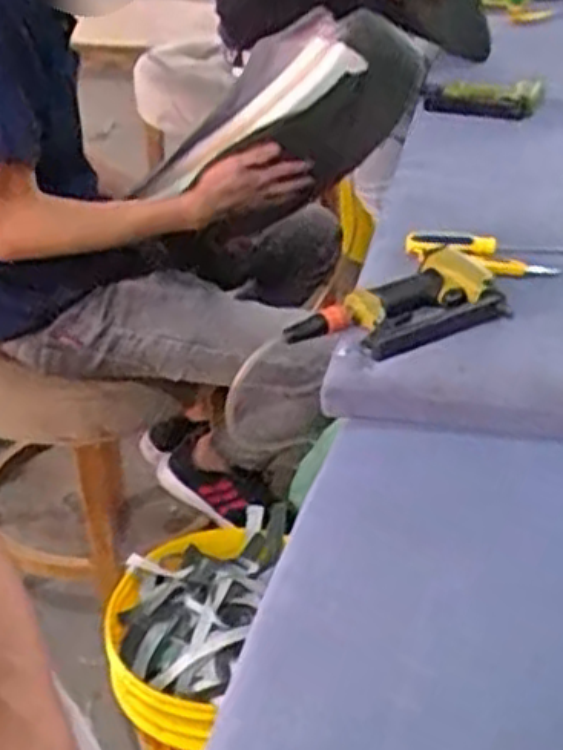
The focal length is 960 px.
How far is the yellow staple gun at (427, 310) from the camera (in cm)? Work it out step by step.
Opposite edges: (354, 324), (493, 274)
Real span ≈ 16.9 cm
Span in the image = √((493 - 354)² + (324 - 274)²) = 148 px
Distance = focal length × real span / span in the image = 960 × 16.9 / 148 = 109.6 cm
